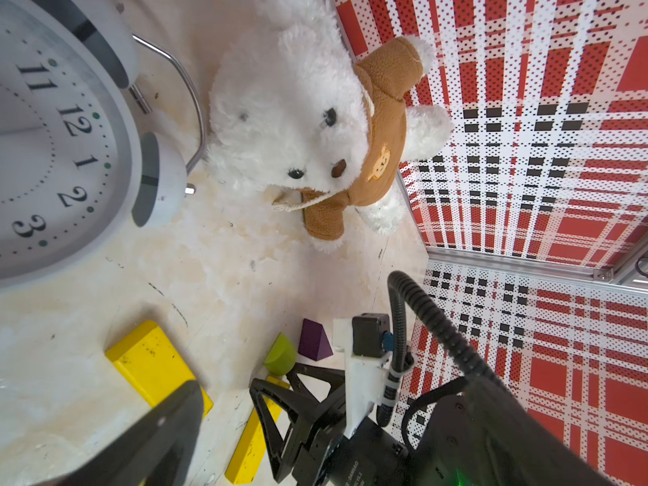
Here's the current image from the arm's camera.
**Question:** Could you estimate how far the point at (23, 165) is from the camera (metres)?
**Answer:** about 0.109 m

**Question:** The point at (339, 263) and the point at (452, 303): distance (metres)?
**Answer:** about 0.576 m

**Question:** What is the Euclidean distance between the point at (218, 231) and the point at (23, 165) (metres)?
**Answer:** about 0.126 m

**Question:** What distance is there between the point at (464, 280) and the point at (639, 210) (metres)?
**Answer:** about 0.423 m

